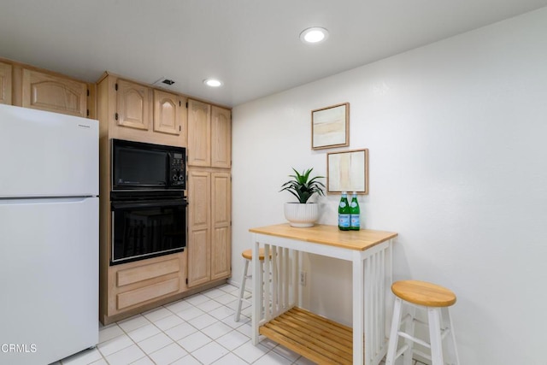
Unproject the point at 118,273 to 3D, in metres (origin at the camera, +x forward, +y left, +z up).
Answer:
(2.22, 1.38, -0.81)

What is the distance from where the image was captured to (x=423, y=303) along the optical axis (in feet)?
4.33

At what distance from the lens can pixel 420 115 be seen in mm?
1807

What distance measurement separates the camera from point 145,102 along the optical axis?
244 cm

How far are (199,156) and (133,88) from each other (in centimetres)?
90

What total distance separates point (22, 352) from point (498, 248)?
3.06 metres

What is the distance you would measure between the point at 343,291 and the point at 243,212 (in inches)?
56.8

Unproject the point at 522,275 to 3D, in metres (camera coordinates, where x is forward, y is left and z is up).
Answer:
(1.44, -1.44, -0.54)

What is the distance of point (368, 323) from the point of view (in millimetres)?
1532

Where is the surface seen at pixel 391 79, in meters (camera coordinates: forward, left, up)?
(1.94, -0.91, 0.80)

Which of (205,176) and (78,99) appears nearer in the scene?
(78,99)

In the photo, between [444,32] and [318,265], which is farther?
[318,265]

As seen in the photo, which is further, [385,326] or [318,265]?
[318,265]

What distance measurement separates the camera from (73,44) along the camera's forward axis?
5.79 feet

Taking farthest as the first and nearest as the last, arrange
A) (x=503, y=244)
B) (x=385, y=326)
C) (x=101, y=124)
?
(x=101, y=124) > (x=385, y=326) > (x=503, y=244)

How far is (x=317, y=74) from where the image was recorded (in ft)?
7.40

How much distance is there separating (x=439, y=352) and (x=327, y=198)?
1.29m

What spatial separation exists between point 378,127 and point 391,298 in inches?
52.3

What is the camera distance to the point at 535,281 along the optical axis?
4.62ft

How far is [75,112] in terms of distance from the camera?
228cm

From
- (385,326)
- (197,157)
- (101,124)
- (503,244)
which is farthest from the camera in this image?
(197,157)

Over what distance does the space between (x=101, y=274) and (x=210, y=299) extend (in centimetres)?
112

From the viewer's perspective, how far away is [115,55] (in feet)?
6.27
